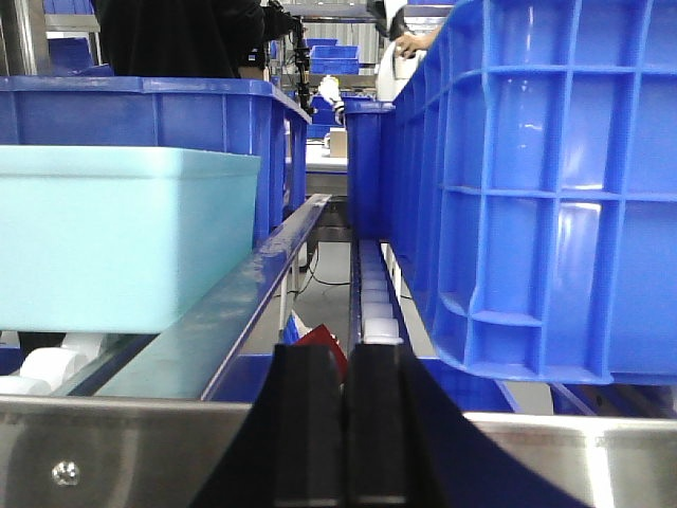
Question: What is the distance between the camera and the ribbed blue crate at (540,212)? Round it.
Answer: Roughly 9 inches

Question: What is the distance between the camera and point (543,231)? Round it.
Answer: Roughly 9 inches

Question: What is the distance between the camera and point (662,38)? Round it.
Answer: Roughly 8 inches

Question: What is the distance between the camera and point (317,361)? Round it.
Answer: Roughly 4 inches

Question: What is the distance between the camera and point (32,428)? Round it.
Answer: Roughly 7 inches

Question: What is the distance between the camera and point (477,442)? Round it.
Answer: Roughly 3 inches

